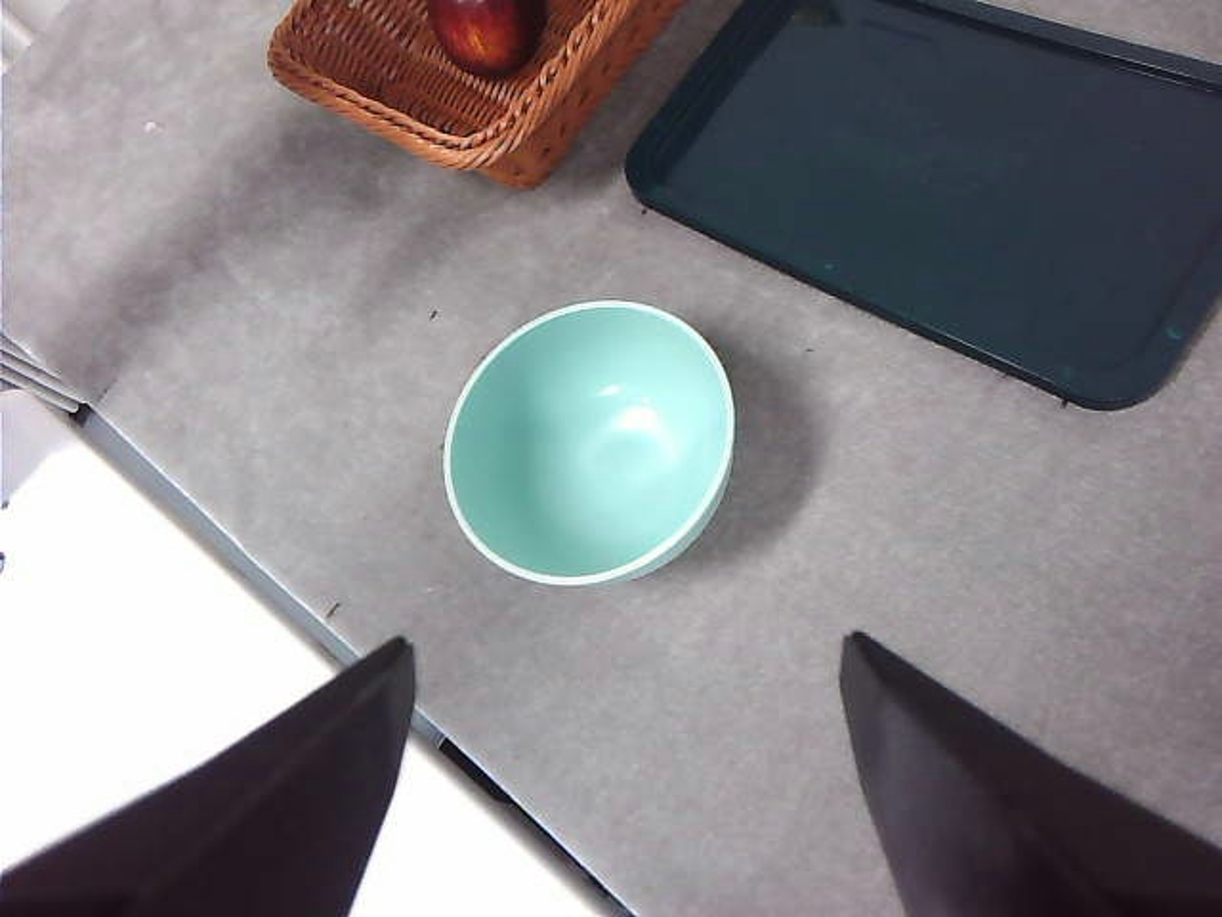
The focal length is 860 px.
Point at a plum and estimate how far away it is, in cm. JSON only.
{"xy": [484, 31], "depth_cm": 46.6}
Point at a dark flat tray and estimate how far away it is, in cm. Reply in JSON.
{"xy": [953, 174], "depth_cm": 38.8}
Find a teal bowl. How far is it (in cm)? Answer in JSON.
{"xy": [590, 440], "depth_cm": 38.7}
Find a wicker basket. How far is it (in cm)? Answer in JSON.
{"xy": [411, 88], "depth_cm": 50.9}
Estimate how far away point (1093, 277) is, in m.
0.352
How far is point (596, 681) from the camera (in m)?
0.357
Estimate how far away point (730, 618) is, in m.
0.350
